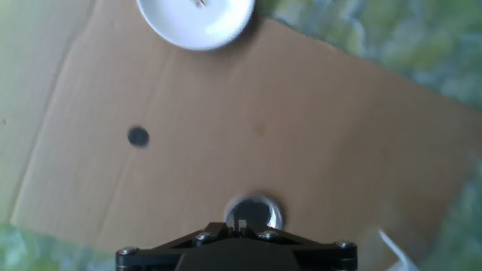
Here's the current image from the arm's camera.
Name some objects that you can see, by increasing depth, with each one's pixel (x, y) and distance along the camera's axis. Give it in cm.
1. white bowl: [193, 25]; 31.1 cm
2. black round disc: [138, 136]; 33.8 cm

